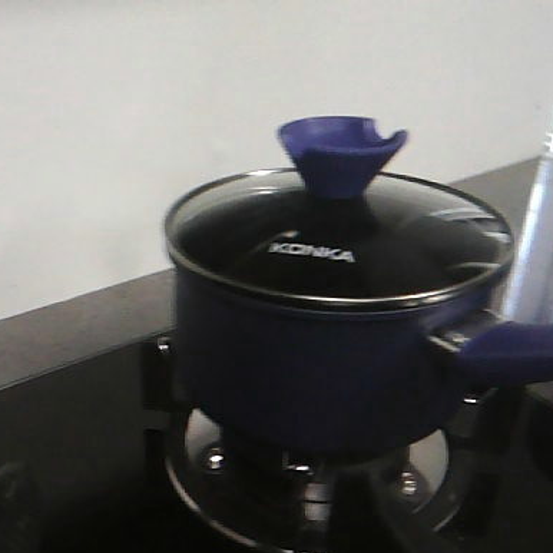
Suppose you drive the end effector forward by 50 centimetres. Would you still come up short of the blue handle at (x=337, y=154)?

no

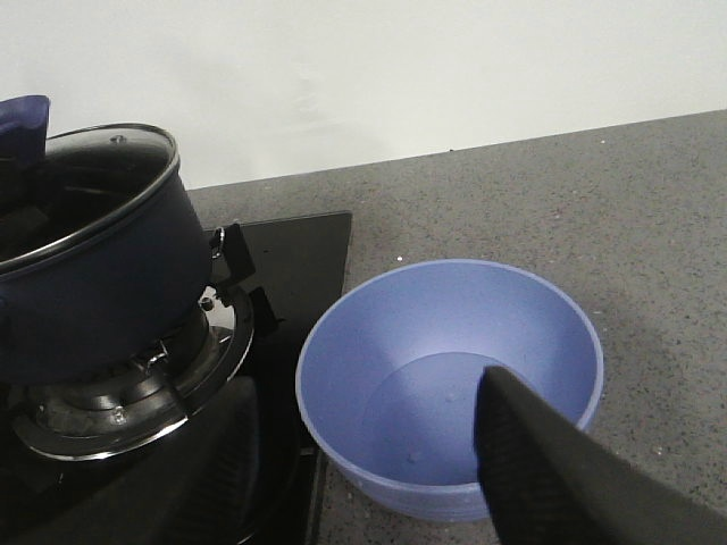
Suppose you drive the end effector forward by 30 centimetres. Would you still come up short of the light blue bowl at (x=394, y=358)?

no

